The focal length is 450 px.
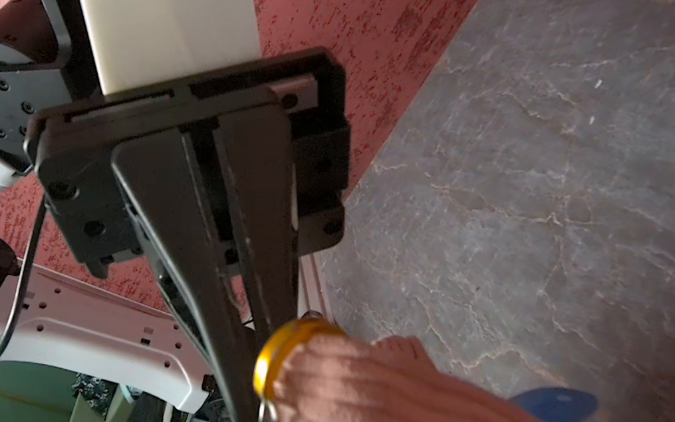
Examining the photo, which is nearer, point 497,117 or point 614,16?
point 614,16

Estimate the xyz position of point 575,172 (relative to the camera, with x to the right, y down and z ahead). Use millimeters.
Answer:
(168, -27, 356)

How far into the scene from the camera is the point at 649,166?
313mm

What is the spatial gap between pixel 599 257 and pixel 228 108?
0.919 ft

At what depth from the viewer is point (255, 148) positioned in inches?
4.65

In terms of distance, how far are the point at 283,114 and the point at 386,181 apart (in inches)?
18.11

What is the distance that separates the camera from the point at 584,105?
0.37m

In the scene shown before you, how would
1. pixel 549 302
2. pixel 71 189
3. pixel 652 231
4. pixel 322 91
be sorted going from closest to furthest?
1. pixel 71 189
2. pixel 322 91
3. pixel 652 231
4. pixel 549 302

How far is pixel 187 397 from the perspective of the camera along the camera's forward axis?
389 mm

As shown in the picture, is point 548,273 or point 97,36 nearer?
point 97,36

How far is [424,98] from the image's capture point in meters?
0.57

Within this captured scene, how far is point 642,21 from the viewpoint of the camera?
0.36m

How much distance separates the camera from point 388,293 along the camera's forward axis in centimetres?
48.9

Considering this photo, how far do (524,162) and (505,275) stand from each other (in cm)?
9.2

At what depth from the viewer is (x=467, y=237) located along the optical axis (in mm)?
423

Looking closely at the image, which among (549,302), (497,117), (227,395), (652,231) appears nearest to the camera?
(227,395)

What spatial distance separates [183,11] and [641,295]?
291mm

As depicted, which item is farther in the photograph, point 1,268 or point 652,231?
point 1,268

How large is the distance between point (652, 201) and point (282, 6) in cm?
44.3

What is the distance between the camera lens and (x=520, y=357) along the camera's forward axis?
0.34 meters

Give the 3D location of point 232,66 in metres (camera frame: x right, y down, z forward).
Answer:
(-0.034, -0.043, 0.138)

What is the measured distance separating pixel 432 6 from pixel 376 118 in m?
0.15

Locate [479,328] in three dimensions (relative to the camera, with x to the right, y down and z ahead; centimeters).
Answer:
(10.6, 8.5, 37.5)
